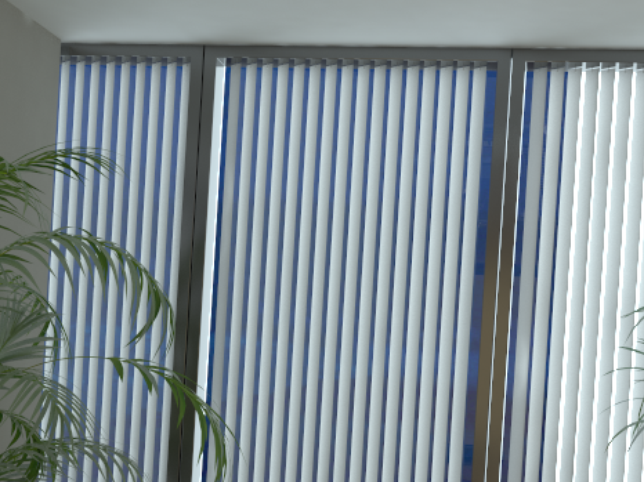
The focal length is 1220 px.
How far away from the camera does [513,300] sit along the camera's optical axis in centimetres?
597

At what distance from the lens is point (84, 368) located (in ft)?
20.7

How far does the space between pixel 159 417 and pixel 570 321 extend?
2.13m

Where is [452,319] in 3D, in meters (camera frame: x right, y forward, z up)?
(0.64, 5.94, -0.38)

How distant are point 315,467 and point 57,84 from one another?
7.62 ft

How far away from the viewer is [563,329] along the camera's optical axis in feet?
19.2

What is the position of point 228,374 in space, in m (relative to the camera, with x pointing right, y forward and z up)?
(-0.47, 6.15, -0.68)

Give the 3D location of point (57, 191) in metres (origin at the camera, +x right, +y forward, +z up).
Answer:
(-1.37, 6.42, 0.25)

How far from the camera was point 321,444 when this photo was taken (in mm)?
6017

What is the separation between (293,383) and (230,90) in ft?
4.99

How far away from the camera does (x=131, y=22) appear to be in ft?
19.5

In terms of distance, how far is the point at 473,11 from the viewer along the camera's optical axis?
5.44 m

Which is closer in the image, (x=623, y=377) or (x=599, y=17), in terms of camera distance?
(x=599, y=17)

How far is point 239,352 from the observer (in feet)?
20.0

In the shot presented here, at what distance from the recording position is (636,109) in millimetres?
5947

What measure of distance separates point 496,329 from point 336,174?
1.13 metres

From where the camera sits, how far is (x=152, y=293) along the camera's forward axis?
4299 millimetres

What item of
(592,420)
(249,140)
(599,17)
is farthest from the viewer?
(249,140)

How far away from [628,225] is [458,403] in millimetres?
1175

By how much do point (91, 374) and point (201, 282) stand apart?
0.78 meters

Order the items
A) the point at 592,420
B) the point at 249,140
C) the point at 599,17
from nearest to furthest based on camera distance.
1. the point at 599,17
2. the point at 592,420
3. the point at 249,140

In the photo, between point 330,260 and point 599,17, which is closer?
point 599,17
